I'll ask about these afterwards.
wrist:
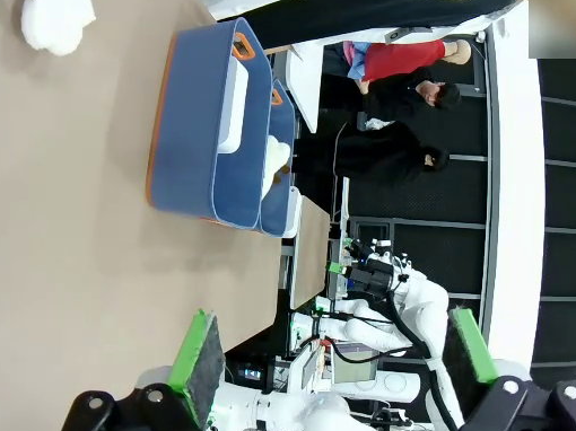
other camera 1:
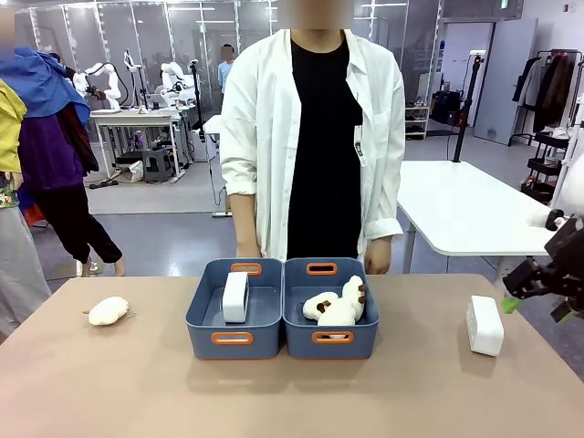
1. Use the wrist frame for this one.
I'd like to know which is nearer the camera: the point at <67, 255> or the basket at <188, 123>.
the point at <67, 255>
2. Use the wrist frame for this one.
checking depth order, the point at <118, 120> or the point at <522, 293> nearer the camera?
the point at <118, 120>
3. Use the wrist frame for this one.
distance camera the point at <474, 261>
4.04 metres
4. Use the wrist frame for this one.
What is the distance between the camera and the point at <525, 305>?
3.74 metres
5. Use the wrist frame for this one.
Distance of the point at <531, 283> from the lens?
3.74 metres
